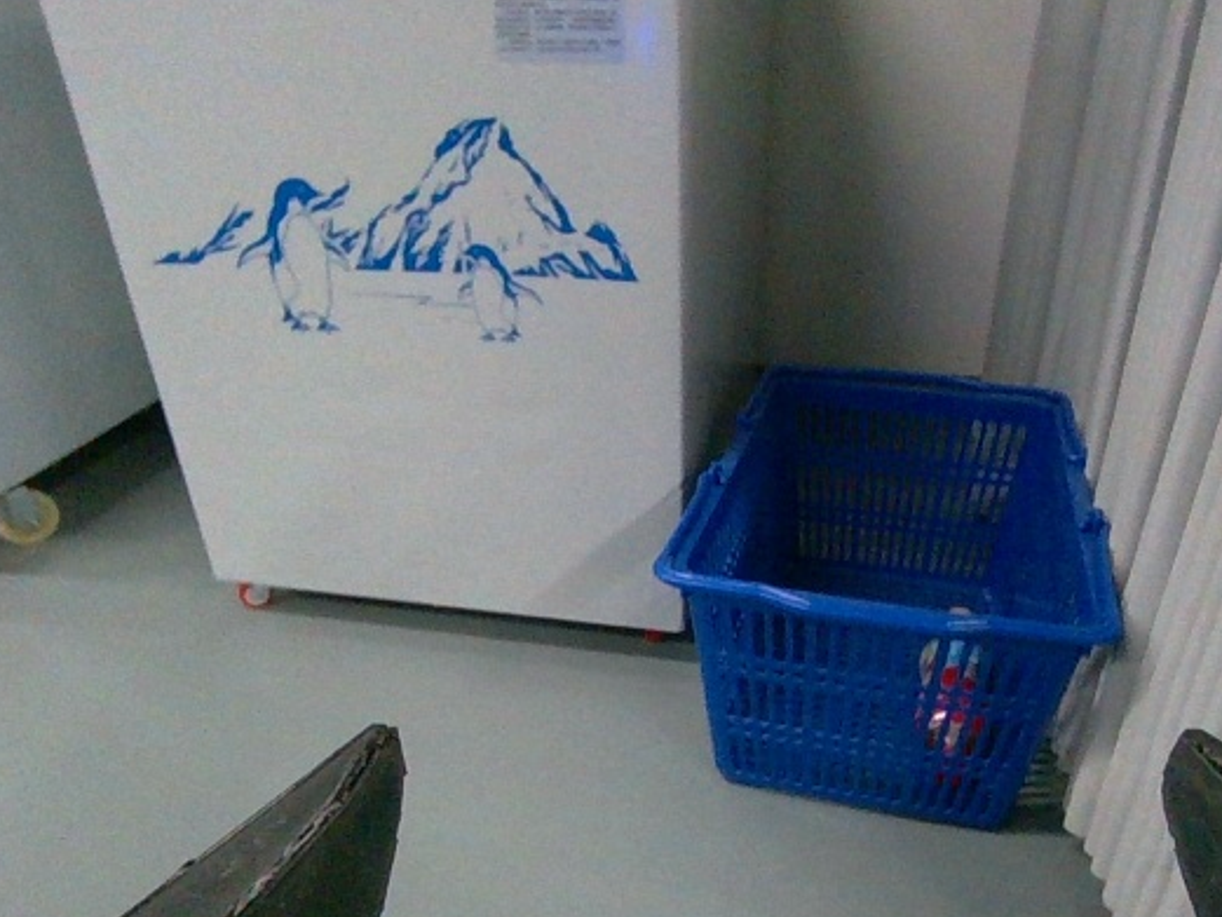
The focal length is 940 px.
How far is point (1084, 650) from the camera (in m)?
0.650
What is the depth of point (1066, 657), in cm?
65.9
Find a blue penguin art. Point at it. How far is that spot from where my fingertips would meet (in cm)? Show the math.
Where the fingertips would meet: pixel (773, 763), depth ≈ 10.0 cm
Blue penguin art: pixel (294, 247), depth ≈ 78.6 cm
Ahead = object depth - fingertip depth = 78.6 - 10.0 = 68.6 cm
Right of the fingertips ≈ -35.2 cm
Down from the fingertips ≈ -28.2 cm
Total distance = √(ahead² + right² + down²) = √(68.6² + (-35.2)² + (-28.2)²) = 82.1 cm
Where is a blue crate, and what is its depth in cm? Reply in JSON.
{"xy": [878, 505], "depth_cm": 105.5}
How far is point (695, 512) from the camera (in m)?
0.782
